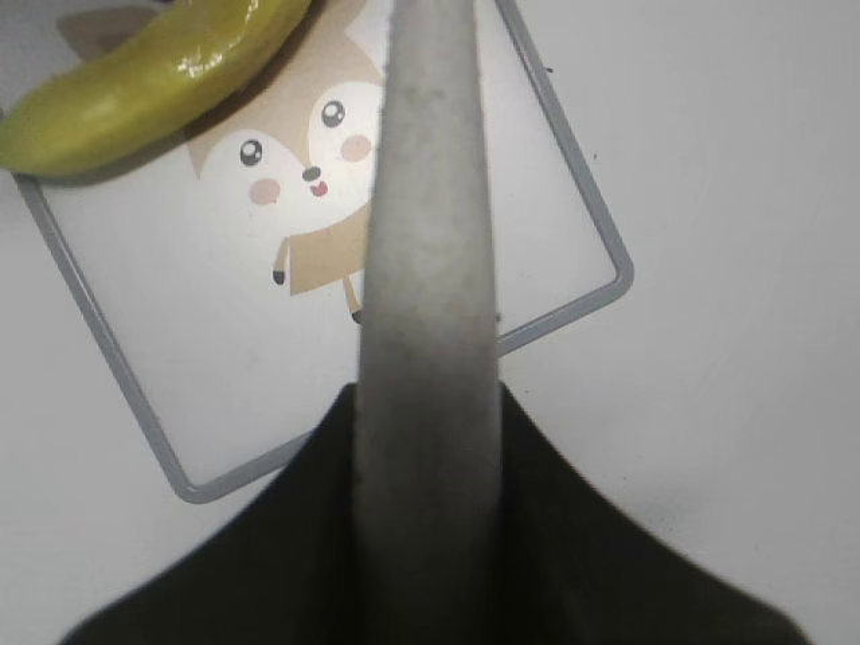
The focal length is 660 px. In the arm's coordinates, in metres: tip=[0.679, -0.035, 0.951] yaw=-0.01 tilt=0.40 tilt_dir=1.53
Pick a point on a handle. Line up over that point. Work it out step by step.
Handle: pixel (426, 202)
Going straight down, the gripper lands at: (426, 435)
Error right in the picture ≈ -0.001 m
Error up in the picture ≈ 0.038 m
Picture right, in the arm's axes = (cos(yaw), sin(yaw)) = (cos(-0.01), sin(-0.01)) = (1.000, -0.010)
Picture up, in the arm's axes = (-sin(yaw), cos(yaw)) = (0.010, 1.000)
Move = error right × picture right + error up × picture up = -0.001 × (1.000, -0.010) + 0.038 × (0.010, 1.000) = (-0.001, 0.038) m
Goal = tip + move = (0.679, -0.035) + (-0.001, 0.038) = (0.678, 0.003) m
Distance to move = √((-0.001)² + 0.038²) = 0.038 m
Already lined up (within 0.02 m)? 0.038 ≥ 0.02, so no
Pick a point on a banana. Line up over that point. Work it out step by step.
Banana: pixel (149, 75)
Going straight down, the gripper lands at: (426, 435)
Error right in the picture ≈ -0.099 m
Error up in the picture ≈ 0.105 m
Picture right, in the arm's axes = (cos(yaw), sin(yaw)) = (cos(-0.01), sin(-0.01)) = (1.000, -0.010)
Picture up, in the arm's axes = (-sin(yaw), cos(yaw)) = (0.010, 1.000)
Move = error right × picture right + error up × picture up = -0.099 × (1.000, -0.010) + 0.105 × (0.010, 1.000) = (-0.098, 0.106) m
Goal = tip + move = (0.679, -0.035) + (-0.098, 0.106) = (0.581, 0.071) m
Distance to move = √((-0.098)² + 0.106²) = 0.144 m
Already lined up (within 0.02 m)? 0.144 ≥ 0.02, so no
